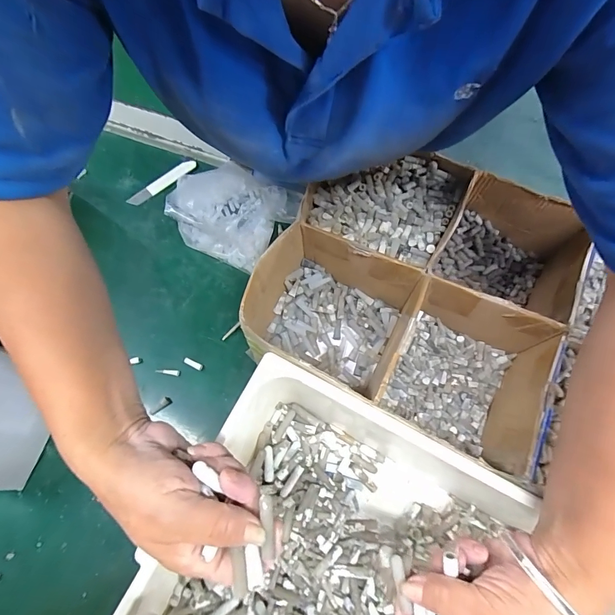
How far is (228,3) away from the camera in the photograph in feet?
0.60

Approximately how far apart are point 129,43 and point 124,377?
20.7cm

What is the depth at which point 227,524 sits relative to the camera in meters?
0.21

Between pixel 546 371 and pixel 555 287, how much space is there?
0.365ft

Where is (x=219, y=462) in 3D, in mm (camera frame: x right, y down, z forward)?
(-56, 100, 244)

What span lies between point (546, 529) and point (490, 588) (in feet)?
0.18

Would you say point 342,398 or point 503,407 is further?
point 503,407

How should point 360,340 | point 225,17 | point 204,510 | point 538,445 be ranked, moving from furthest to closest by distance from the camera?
point 360,340
point 538,445
point 204,510
point 225,17

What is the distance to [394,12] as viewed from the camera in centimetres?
17.9

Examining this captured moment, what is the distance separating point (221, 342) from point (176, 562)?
26.9 centimetres

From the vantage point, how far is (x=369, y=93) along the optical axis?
0.23m

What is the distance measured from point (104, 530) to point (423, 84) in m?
0.48

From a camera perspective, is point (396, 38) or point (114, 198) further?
point (114, 198)

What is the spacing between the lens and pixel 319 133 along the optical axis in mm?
269

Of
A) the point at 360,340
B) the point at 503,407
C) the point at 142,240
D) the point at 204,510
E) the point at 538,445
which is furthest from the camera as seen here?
the point at 142,240

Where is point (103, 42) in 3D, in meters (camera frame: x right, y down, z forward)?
(-0.123, -0.160, 0.229)

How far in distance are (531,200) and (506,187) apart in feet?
0.09

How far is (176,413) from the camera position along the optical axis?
42.6cm

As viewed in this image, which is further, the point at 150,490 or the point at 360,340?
the point at 360,340

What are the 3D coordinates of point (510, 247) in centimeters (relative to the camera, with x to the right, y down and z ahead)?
(23.5, -7.0, 43.8)

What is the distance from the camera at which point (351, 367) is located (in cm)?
42.3

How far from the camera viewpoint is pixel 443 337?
0.41 metres

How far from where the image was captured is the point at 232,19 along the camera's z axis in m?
0.19
